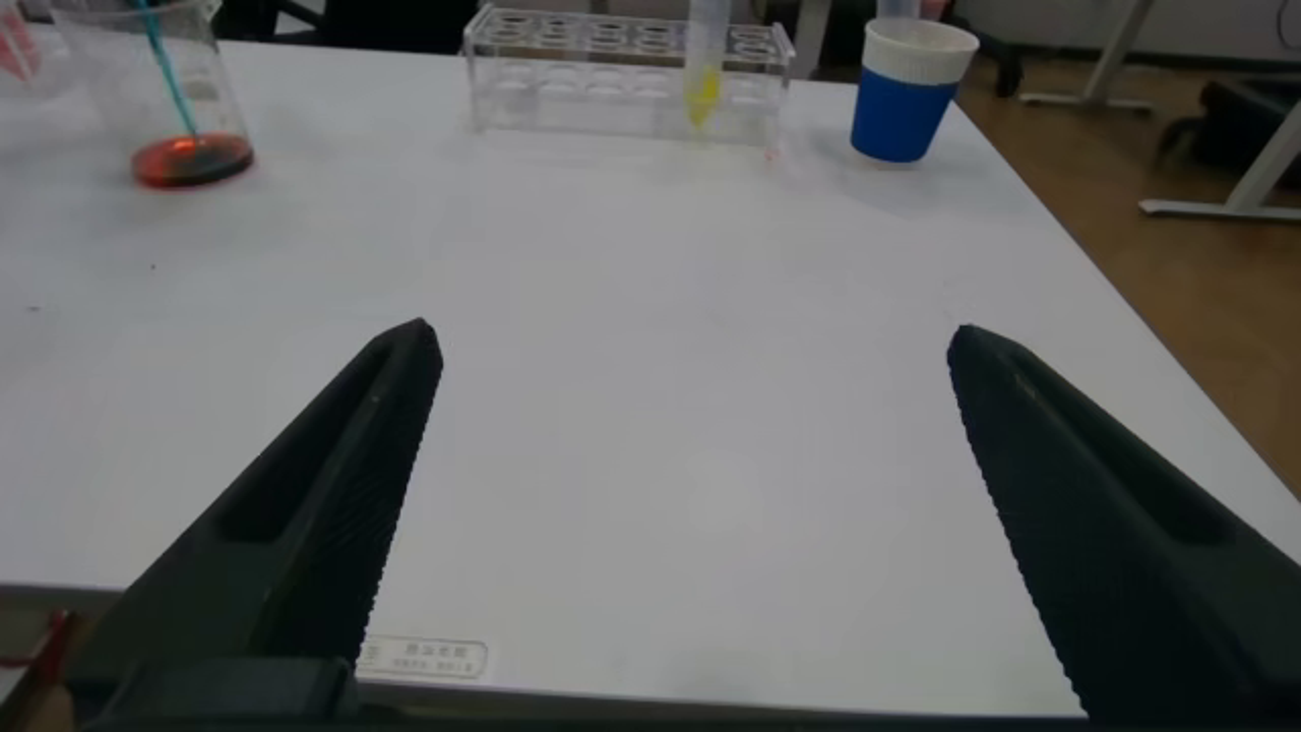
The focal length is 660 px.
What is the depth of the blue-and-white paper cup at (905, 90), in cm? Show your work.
Real size ≈ 6.3 cm
Edges: (860, 84), (951, 97)
Size in pixels = sqrt((951 - 860)^2 + (97 - 84)^2) = 92 px
Distance from the camera = focal length * real size / size in pixels = 660 * 6.3 / 92 = 45.2 cm
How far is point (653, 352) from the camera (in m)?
0.34
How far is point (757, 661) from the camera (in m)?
0.22
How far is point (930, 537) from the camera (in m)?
0.26
